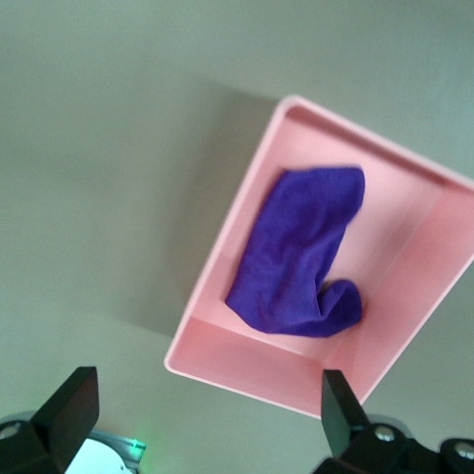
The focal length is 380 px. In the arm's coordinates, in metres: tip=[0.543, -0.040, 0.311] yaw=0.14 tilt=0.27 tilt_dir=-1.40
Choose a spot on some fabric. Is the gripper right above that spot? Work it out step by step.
Fabric: pixel (277, 295)
Going straight down, the gripper lands at: (225, 188)
Offset right in the image ≈ 0.063 m
Offset up in the image ≈ -0.131 m
Image right, in the arm's axes = (cos(yaw), sin(yaw)) = (cos(0.14), sin(0.14)) = (0.990, 0.140)
Image up, in the arm's axes = (-sin(yaw), cos(yaw)) = (-0.140, 0.990)
Move = offset right × image right + offset up × image up = 0.063 × (0.990, 0.140) + (-0.131) × (-0.140, 0.990) = (0.081, -0.121) m
Target = tip + move = (0.543, -0.040) + (0.081, -0.121) = (0.624, -0.161) m
Distance to move = √(0.081² + (-0.121)²) = 0.146 m
Lined up (within 0.02 m)? 0.146 ≥ 0.02, so no
